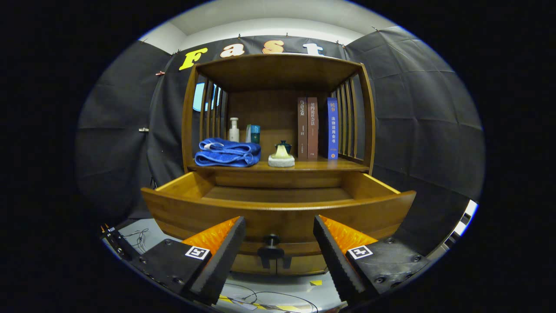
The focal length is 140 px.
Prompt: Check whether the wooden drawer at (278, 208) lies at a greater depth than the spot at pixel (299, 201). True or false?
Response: False.

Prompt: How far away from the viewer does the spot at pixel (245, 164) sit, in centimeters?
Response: The depth is 36.3 centimeters.

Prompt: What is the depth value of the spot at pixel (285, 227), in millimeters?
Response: Close to 164 millimeters.

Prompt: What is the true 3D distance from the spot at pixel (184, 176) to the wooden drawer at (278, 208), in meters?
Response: About 0.292 meters apart.

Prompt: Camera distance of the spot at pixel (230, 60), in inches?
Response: The camera is 11.7 inches from the spot at pixel (230, 60).

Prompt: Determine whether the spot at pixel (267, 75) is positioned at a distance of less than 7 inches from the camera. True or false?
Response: False.

